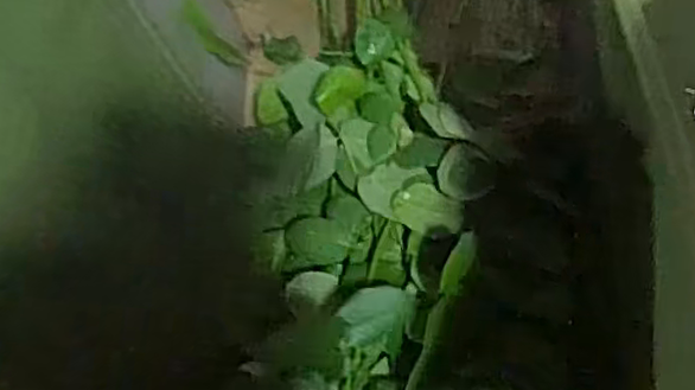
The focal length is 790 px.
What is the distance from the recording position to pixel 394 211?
1.961ft

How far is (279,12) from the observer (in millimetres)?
816

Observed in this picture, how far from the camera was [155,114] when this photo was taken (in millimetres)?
516

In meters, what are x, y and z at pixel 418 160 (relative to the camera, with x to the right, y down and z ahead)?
(0.060, -0.026, 0.642)

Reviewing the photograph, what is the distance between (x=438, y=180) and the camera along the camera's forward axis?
59.7 cm

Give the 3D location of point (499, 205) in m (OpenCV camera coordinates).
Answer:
(0.126, 0.009, 0.631)

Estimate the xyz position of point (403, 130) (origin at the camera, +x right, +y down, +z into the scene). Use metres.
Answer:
(0.049, -0.050, 0.642)

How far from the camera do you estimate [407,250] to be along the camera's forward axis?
1.890ft

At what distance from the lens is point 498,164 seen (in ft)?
2.078

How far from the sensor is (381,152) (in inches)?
25.11

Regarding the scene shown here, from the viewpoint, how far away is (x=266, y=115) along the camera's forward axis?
0.684 metres

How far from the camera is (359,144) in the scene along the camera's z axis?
2.049 feet
